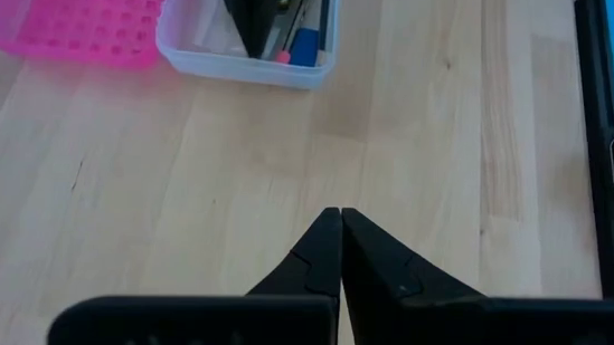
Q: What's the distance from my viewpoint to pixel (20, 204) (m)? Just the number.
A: 0.251
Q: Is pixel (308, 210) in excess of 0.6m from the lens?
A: Nope.
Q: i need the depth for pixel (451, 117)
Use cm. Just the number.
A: 30.1
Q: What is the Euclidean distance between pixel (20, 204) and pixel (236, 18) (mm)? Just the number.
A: 200
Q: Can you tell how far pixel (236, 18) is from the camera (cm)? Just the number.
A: 24.3
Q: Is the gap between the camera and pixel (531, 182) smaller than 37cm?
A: Yep.
